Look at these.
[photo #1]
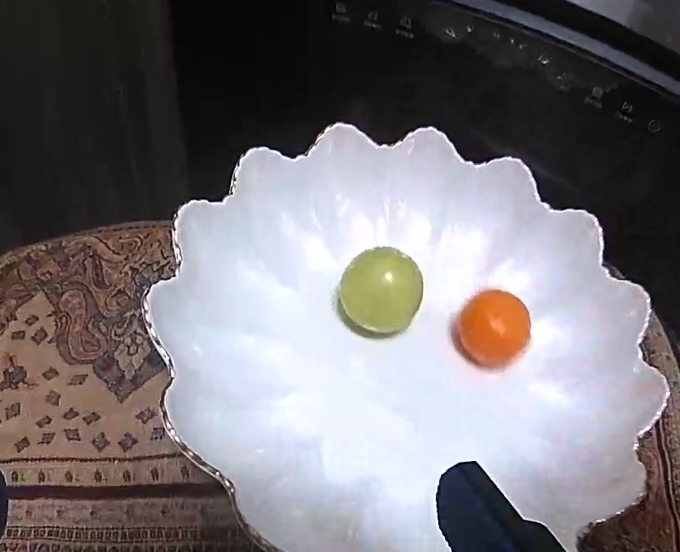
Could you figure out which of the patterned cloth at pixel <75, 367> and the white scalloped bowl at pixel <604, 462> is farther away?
the patterned cloth
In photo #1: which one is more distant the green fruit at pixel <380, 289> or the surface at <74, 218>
the surface at <74, 218>
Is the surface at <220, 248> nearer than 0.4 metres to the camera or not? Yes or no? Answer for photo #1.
yes
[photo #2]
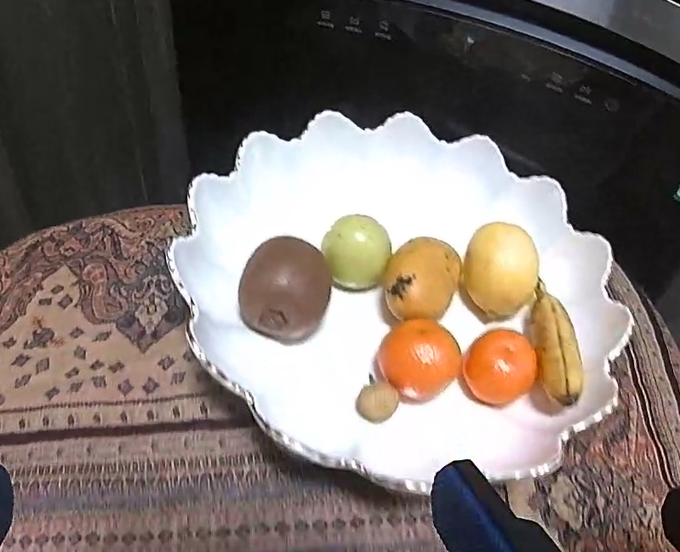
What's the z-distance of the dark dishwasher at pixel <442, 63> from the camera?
0.453 metres
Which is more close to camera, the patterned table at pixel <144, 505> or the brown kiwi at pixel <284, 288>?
the patterned table
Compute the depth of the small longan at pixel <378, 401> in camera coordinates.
0.287 metres
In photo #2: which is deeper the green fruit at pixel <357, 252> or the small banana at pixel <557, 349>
the green fruit
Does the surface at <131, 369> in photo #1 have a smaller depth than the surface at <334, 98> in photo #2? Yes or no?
yes
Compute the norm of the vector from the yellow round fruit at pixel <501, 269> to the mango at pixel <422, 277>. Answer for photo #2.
0.056 metres
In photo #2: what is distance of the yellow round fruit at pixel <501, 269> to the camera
0.330 metres
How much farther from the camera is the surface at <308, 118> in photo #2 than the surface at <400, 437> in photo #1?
0.266 metres
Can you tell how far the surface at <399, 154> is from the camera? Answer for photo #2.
0.400 metres
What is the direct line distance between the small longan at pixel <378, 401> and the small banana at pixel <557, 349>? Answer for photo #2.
0.111 metres
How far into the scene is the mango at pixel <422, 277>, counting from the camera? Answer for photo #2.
0.319 metres
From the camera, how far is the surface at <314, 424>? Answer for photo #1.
0.274 metres
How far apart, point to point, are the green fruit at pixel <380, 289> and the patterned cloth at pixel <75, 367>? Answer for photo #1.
0.186 metres
